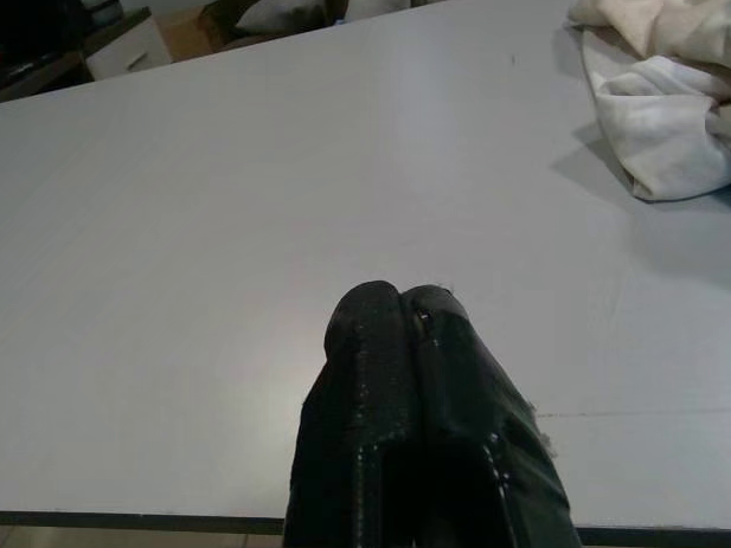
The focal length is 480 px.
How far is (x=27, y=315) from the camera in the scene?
0.35m

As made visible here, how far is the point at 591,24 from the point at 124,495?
51.9cm

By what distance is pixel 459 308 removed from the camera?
8.2cm

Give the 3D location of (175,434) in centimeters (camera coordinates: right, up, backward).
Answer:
(-9.3, -7.9, -23.7)

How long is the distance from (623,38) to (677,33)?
7.9 centimetres

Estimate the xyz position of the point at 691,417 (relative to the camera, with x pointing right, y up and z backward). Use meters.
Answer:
(0.122, -0.054, -0.180)

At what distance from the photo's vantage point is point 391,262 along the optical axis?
286mm

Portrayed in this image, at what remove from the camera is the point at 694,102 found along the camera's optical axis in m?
0.26

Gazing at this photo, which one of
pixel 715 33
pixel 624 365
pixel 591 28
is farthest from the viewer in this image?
pixel 591 28

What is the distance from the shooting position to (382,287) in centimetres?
9.0

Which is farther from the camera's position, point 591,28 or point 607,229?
point 591,28

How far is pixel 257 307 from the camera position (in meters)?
0.29

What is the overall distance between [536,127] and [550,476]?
0.34 metres

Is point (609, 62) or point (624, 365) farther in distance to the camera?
point (609, 62)

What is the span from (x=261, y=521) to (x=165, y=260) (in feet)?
0.70

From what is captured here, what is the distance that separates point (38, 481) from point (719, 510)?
11.54 inches

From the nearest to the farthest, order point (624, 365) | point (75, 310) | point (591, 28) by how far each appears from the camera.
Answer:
point (624, 365) < point (75, 310) < point (591, 28)

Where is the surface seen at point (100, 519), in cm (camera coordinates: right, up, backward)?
(-12.3, -11.4, -22.2)

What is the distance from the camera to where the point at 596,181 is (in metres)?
0.29

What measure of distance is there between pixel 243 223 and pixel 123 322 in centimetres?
10.8

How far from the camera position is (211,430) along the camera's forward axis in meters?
0.23

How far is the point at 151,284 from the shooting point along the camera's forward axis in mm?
333
